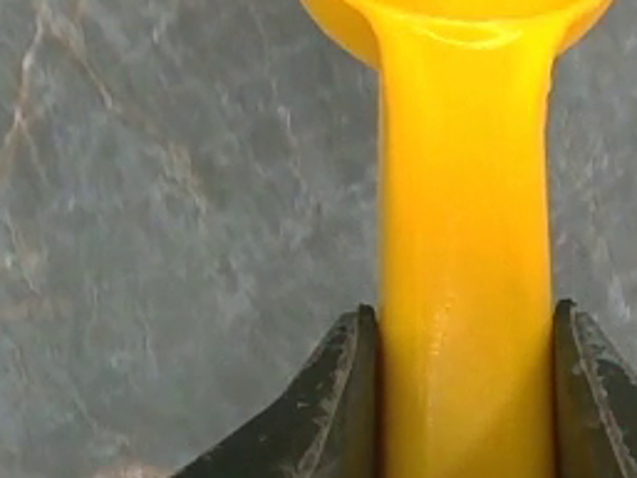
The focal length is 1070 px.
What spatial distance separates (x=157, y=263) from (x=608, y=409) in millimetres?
288

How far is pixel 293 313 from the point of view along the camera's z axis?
0.398 m

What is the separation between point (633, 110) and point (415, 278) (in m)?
0.326

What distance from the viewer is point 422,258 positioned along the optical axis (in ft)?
0.446

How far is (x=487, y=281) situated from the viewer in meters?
0.134

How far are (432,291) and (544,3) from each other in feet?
0.166

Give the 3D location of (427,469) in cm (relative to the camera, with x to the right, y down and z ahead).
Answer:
(1.3, 2.7, 12.8)

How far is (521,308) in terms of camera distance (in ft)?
0.437

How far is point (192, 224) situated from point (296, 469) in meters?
0.291

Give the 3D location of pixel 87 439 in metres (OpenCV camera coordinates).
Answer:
(-0.076, 0.068, 0.381)

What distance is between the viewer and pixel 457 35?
14.4 cm

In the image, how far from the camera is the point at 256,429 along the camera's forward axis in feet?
0.339

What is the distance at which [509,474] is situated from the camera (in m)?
0.127

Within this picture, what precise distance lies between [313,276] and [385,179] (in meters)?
0.256

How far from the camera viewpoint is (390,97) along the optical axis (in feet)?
0.473

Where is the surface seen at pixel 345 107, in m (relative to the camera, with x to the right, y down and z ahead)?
(0.011, -0.048, 0.391)

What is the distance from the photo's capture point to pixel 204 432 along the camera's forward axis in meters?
0.394

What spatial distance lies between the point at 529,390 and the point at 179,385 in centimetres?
26.9
